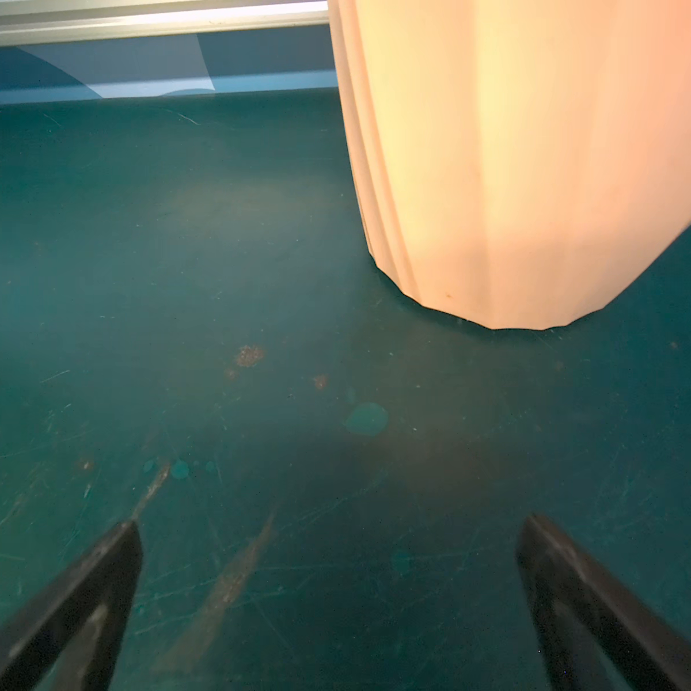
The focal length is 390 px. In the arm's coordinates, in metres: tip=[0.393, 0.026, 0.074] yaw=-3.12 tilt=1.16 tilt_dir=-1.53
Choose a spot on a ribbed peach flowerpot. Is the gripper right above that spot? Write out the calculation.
Ribbed peach flowerpot: at (540, 150)
Spot straight below the gripper: (322, 580)
Gap right in the picture: about 0.072 m
Gap up in the picture: about 0.087 m
Picture right, in the arm's axes = (cos(yaw), sin(yaw)) = (cos(-3.12), sin(-3.12)) = (-1.000, -0.022)
Picture up, in the arm's axes = (-sin(yaw), cos(yaw)) = (0.022, -1.000)
Move = gap right * picture right + gap up * picture up = 0.072 * (-1.000, -0.022) + 0.087 * (0.022, -1.000) = (-0.070, -0.089) m
Goal = tip + move = (0.393, 0.026) + (-0.070, -0.089) = (0.323, -0.063) m
Length of the move = sqrt((-0.070)^2 + (-0.089)^2) = 0.113 m
Lined up (within 0.02 m)? 0.113 >= 0.02, so no
